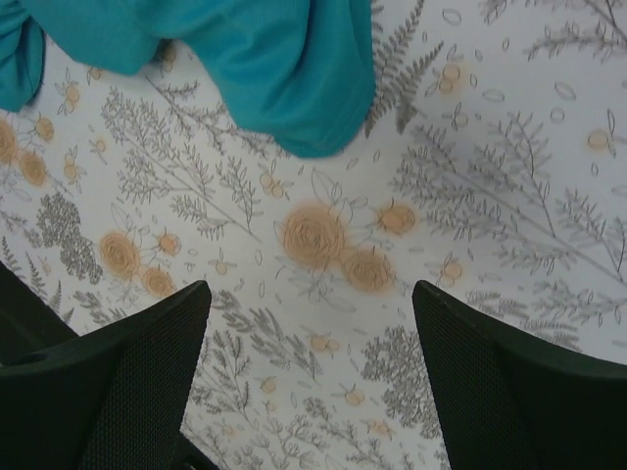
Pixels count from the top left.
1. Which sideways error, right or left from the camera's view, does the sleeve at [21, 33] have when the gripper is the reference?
Left.
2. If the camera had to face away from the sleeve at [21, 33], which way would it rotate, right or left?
Right.
